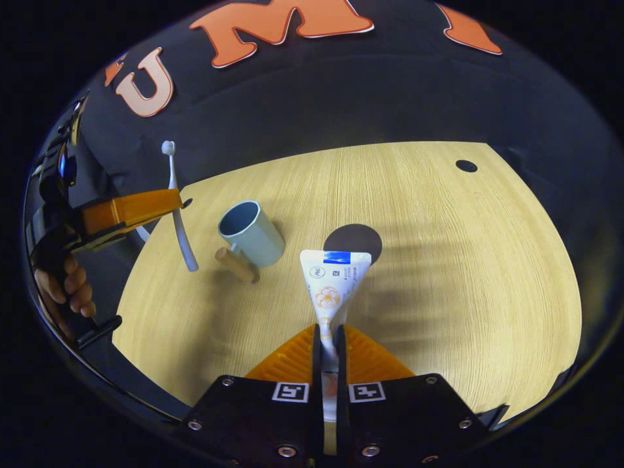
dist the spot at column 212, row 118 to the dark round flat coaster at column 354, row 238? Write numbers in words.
Fifty-one centimetres.
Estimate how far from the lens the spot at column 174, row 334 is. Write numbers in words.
Twenty-nine centimetres.
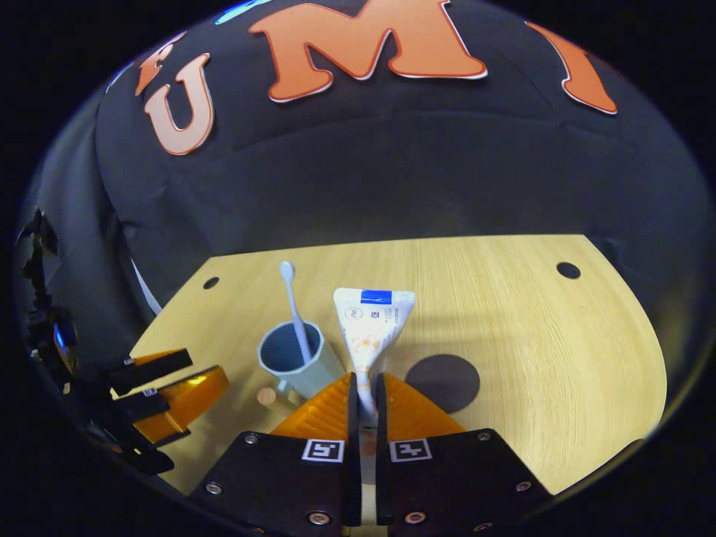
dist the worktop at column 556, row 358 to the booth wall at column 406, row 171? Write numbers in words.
Forty centimetres.
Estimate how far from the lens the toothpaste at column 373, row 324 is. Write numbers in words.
Fourteen centimetres.
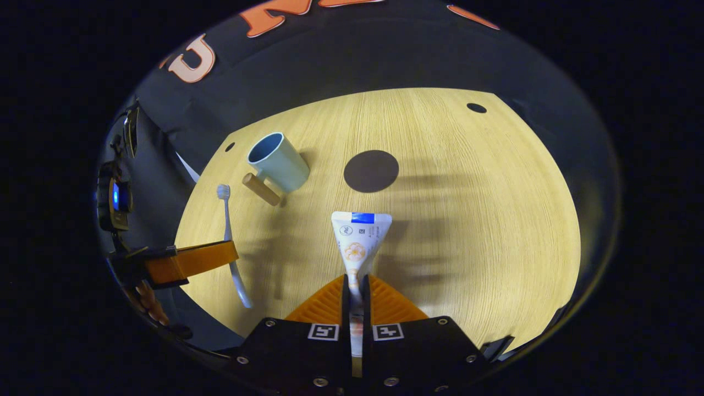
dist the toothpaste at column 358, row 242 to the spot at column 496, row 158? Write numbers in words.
Twenty-eight centimetres.
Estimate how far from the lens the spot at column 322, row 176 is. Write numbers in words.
Twenty-nine centimetres.
